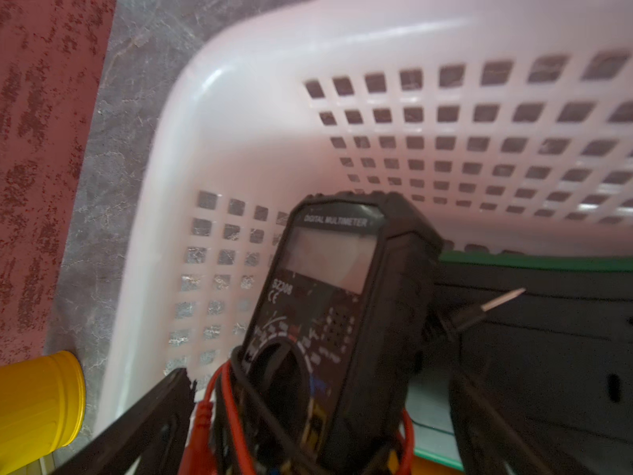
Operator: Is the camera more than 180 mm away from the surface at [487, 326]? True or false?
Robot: false
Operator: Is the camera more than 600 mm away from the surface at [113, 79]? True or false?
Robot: false
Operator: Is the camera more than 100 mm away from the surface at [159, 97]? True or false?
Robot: true
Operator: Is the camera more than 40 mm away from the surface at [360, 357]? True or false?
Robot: true
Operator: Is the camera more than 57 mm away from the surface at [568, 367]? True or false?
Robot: true
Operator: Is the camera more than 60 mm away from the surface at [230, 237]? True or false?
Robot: true
